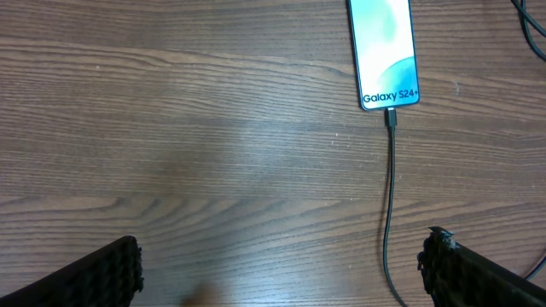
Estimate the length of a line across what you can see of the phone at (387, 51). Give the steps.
Real size ≈ 7.5 cm
Endpoints: (354, 55), (414, 49)
Size in the image = √((414 − 354)² + (55 − 49)²) = 60 px
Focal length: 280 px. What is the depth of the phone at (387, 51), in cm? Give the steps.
Distance = focal length × real size / size in the image = 280 × 7.5 / 60 = 35.0 cm
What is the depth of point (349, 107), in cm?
33.2
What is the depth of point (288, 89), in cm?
32.2
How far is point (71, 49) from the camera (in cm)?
28.9
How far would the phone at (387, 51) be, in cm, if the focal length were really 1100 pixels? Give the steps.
Distance = focal length × real size / size in the image = 1100 × 7.5 / 60 = 137.5 cm
